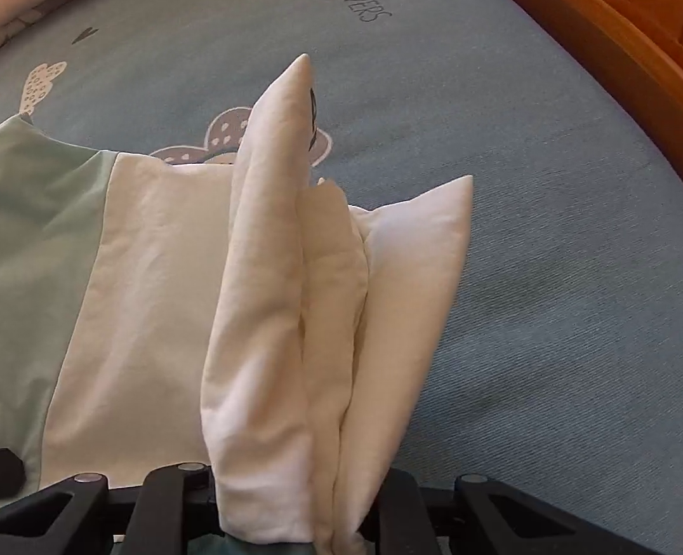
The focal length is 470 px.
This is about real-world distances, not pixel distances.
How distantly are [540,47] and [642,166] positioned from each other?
0.141 metres

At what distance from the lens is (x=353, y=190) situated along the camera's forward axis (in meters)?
0.292

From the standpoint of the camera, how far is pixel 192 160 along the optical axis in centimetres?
33.4

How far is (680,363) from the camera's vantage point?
0.206 metres

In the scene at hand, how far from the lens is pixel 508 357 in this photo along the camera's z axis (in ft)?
0.736

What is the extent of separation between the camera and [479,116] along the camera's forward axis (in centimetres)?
31.0

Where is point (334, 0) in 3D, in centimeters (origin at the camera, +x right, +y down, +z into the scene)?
(0.2, -28.2, 42.3)

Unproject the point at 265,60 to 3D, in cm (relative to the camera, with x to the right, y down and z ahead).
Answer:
(-6.1, -19.5, 38.6)

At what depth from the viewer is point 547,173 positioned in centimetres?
27.8

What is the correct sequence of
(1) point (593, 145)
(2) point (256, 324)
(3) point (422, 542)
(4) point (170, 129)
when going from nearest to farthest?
1. (3) point (422, 542)
2. (2) point (256, 324)
3. (1) point (593, 145)
4. (4) point (170, 129)

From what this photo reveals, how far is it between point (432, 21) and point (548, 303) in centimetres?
28.2

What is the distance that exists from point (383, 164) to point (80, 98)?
1.128 feet

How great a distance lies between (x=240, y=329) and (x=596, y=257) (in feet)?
0.743

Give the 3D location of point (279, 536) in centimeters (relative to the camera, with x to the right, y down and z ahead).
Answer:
(-1.1, 4.8, 7.8)

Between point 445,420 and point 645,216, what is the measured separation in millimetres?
183

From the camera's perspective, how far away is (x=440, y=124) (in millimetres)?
311

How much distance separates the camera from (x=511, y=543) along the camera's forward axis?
0.062 meters

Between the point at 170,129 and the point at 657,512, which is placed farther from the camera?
the point at 170,129

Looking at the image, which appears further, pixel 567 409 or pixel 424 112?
pixel 424 112

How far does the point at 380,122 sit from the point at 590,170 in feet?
0.479

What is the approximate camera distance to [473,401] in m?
0.216

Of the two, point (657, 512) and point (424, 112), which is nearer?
point (657, 512)

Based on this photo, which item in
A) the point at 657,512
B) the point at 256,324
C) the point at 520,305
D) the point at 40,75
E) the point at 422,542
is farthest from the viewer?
the point at 40,75
